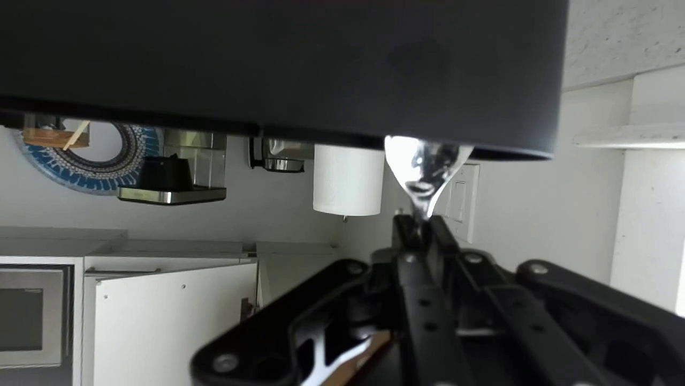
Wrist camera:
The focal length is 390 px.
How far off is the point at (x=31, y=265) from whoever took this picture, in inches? Around 39.8 inches.
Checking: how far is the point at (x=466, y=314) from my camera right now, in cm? I'd estimate 11.3 centimetres.
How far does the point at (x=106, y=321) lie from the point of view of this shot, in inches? Estimated at 34.3 inches.
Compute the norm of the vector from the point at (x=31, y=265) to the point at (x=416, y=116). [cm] That's roughly 124.3 centimetres.
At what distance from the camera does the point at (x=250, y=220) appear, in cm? About 146.0 centimetres from the camera.
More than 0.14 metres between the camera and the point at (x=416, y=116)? No
